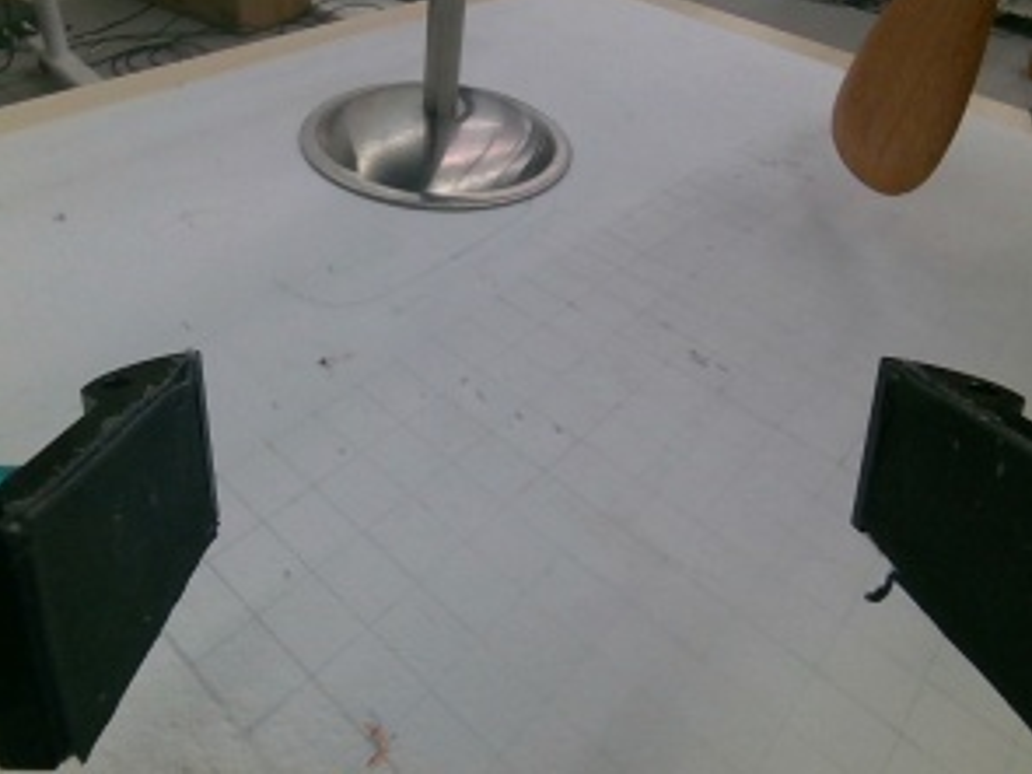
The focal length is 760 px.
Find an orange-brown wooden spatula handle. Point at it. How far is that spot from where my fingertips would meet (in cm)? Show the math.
Where the fingertips would meet: pixel (523, 403), depth ≈ 11.4 cm
Orange-brown wooden spatula handle: pixel (914, 71), depth ≈ 31.5 cm
Forward = object depth − fingertip depth = 31.5 − 11.4 = 20.1 cm
Right of the fingertips ≈ 18.1 cm
Down from the fingertips ≈ -12.5 cm
Straight-line distance = √(forward² + right² + down²) = √(20.1² + 18.1² + (-12.5)²) = 29.8 cm
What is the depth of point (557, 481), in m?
0.252
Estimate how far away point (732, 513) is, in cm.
24.8
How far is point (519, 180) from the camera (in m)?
0.391
